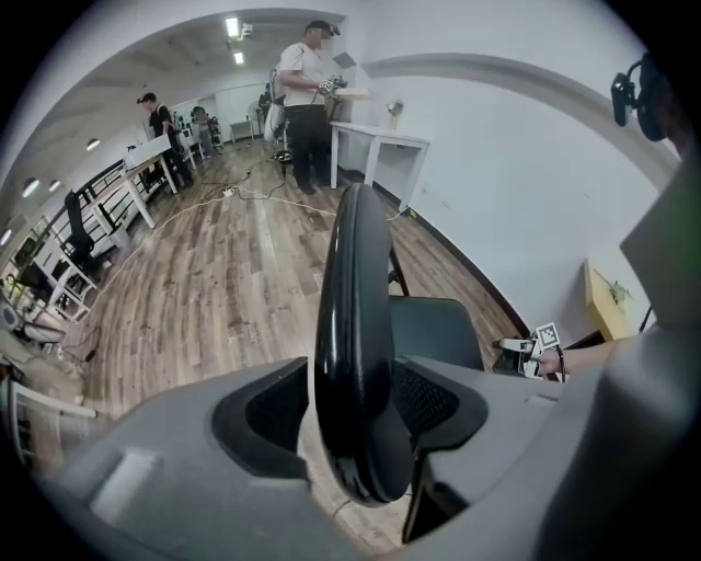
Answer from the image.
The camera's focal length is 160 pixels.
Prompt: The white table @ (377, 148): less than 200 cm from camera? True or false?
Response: True

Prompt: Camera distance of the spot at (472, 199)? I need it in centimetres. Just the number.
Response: 103.5

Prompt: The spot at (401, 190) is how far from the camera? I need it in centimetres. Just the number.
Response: 166.9

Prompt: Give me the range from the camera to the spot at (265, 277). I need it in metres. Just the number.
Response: 1.057

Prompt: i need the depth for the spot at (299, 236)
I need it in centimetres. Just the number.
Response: 133.4

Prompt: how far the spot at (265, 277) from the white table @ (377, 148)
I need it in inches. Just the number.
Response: 48.8

